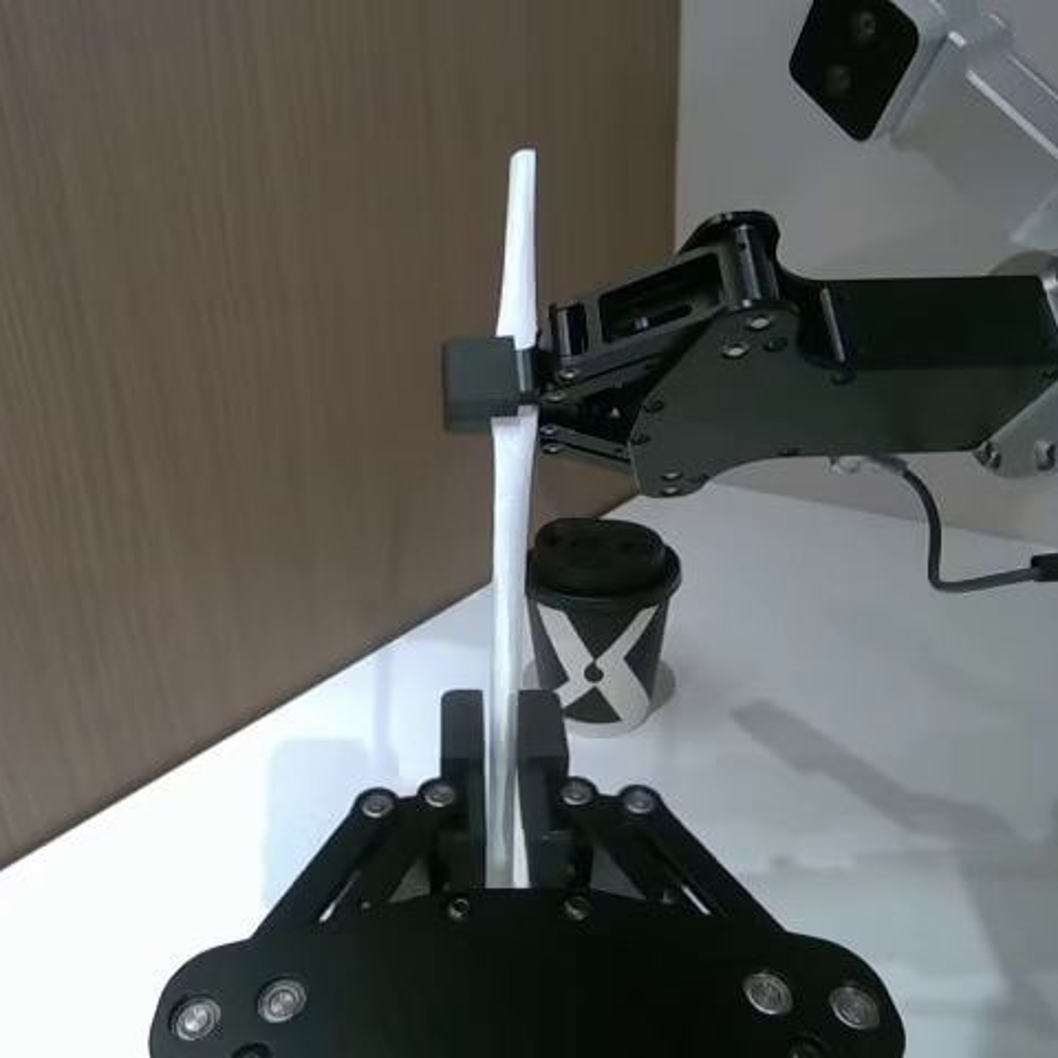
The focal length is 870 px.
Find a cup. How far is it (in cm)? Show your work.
Position in the image: (605, 640)
Opposite edges: (603, 521), (603, 732)
Size in pixels = 732 − 521 = 211 px
True size ≈ 12.0 cm
Depth = focal length × true size / size in pixels = 870 × 12.0 / 211 = 49.5 cm
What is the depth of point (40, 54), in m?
0.36
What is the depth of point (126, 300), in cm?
41.1
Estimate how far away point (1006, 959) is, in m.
0.35
